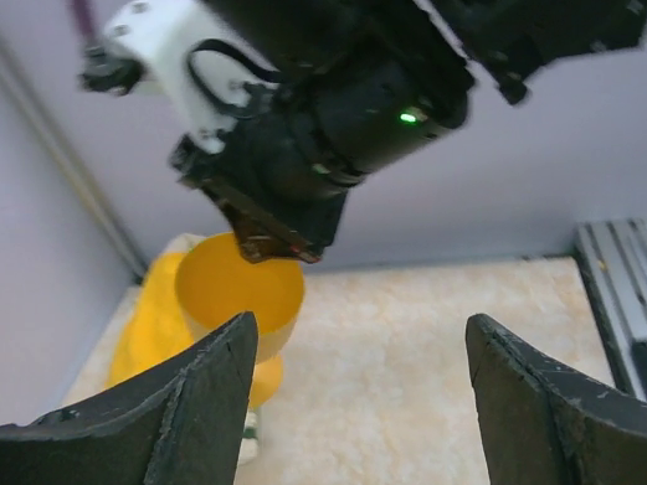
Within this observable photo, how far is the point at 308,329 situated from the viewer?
669 mm

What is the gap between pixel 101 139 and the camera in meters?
0.718

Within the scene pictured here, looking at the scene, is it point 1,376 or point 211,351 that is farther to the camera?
point 1,376

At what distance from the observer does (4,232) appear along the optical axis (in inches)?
25.73

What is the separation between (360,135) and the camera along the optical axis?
0.685 feet

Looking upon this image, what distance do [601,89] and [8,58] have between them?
734mm

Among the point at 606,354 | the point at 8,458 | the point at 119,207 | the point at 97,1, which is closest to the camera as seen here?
the point at 8,458

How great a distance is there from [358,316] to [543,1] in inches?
21.29

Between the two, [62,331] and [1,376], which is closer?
[1,376]

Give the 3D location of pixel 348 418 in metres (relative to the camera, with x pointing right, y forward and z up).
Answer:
(0.029, 0.551, -0.204)

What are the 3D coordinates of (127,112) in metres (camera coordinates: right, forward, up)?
(-0.265, 0.683, 0.176)

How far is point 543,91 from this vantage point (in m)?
0.570

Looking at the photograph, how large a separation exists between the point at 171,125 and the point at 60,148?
172 millimetres

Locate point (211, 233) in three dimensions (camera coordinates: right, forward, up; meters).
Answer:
(-0.183, 0.815, 0.013)

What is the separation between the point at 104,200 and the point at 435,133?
2.331ft

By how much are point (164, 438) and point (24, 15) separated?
693 millimetres

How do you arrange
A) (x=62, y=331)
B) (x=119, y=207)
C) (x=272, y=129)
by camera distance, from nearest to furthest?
(x=272, y=129) → (x=62, y=331) → (x=119, y=207)

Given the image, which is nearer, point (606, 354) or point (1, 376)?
point (606, 354)

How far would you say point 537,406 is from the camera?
86 mm

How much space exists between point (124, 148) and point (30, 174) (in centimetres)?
12.9

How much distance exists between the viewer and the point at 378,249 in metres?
0.774

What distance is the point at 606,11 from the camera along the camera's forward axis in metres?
0.155

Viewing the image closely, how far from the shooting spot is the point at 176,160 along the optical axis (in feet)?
0.835
